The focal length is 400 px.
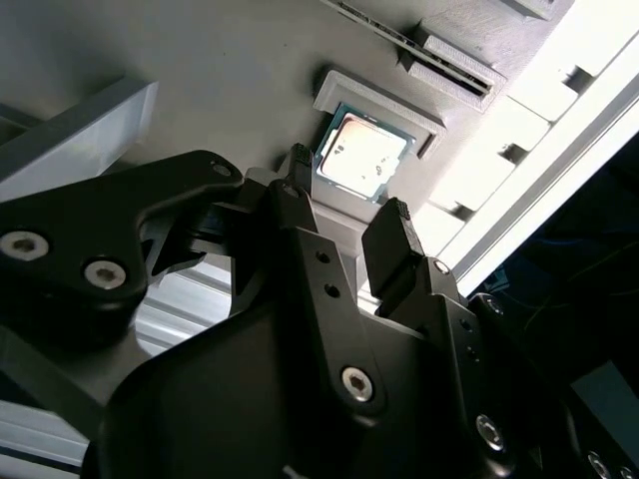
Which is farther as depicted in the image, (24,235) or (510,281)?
(510,281)

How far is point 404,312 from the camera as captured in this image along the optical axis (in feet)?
0.376

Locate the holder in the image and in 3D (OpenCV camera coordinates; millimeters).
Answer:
(388, 98), at (30, -60, 170)

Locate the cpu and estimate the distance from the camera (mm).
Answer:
[361,154], 179 mm

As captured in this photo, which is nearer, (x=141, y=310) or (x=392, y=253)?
(x=392, y=253)

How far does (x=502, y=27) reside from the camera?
0.159 meters

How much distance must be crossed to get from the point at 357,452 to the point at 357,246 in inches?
6.42

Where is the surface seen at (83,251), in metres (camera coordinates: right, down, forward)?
(-0.042, 0.003, 0.069)

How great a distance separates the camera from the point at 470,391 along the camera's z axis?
7.8cm

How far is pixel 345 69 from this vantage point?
171 millimetres

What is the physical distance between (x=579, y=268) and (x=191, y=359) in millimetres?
1451

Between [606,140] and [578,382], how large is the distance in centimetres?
175.6

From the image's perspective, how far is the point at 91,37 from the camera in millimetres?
169

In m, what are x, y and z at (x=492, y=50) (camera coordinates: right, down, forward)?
(0.073, -0.079, 0.165)

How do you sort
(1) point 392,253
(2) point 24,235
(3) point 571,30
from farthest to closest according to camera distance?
1. (3) point 571,30
2. (1) point 392,253
3. (2) point 24,235

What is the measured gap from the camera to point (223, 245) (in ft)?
0.385

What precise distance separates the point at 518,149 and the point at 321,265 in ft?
0.503

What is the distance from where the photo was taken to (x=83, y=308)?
0.063 metres

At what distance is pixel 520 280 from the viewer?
128.4 cm
